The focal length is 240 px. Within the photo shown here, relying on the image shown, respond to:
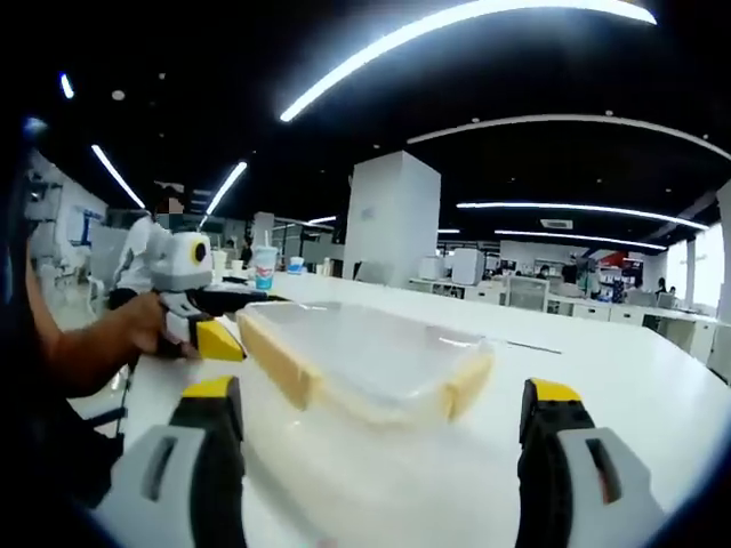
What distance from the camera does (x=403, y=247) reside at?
277.6 centimetres

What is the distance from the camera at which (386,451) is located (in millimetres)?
131

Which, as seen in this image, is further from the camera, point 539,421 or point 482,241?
point 482,241

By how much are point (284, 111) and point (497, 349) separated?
3320 millimetres

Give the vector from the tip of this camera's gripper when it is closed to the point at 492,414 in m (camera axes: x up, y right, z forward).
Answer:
(-0.076, 0.098, 0.057)

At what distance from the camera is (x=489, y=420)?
0.573 ft

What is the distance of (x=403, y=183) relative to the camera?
8.917 ft

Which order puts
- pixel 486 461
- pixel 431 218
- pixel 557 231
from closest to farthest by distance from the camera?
1. pixel 486 461
2. pixel 431 218
3. pixel 557 231

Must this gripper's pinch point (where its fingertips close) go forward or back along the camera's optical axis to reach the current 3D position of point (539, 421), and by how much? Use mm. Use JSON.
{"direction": "back", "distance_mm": 68}

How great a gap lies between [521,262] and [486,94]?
4.004 meters

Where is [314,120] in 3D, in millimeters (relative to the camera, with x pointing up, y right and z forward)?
(2122, -854, 2671)

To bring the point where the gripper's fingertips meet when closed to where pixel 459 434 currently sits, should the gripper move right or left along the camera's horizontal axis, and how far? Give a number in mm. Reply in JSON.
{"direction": "right", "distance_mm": 54}

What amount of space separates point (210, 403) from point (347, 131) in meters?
3.531

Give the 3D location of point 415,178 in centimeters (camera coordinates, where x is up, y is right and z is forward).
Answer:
(125.6, 47.1, 285.5)

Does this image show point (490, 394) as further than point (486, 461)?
Yes

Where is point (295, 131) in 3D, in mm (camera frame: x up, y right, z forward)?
(2138, -1211, 2915)

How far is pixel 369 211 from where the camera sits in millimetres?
2994

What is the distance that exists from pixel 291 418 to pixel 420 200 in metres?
3.060

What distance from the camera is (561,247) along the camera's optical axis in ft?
14.079

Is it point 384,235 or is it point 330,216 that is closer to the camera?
point 384,235

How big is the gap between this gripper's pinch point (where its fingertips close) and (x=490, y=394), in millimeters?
172

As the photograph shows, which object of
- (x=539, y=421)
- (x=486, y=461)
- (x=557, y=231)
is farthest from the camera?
(x=557, y=231)

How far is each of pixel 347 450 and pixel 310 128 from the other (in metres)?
3.638

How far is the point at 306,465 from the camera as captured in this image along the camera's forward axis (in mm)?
105

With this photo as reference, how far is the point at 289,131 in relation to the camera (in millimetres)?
2915

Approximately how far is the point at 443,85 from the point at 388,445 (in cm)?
269.9

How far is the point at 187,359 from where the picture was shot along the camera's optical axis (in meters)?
0.176
